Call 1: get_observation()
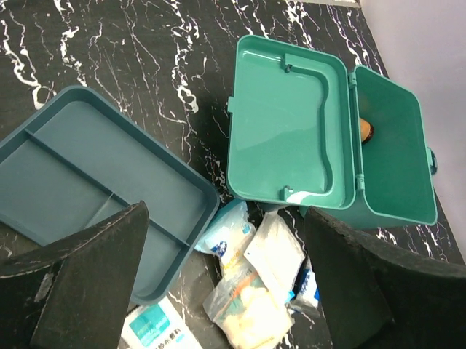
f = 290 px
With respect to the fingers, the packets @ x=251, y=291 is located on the right.
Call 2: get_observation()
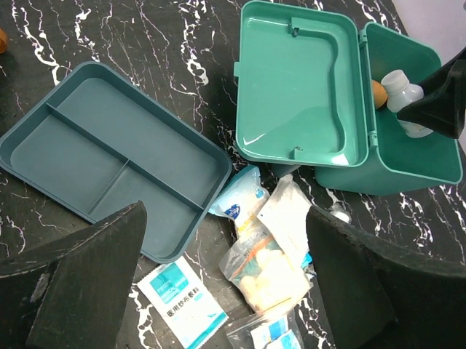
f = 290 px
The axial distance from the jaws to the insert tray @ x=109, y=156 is 150 millimetres.
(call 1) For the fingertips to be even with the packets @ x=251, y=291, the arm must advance 34 millimetres.
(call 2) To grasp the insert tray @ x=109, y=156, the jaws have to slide left.
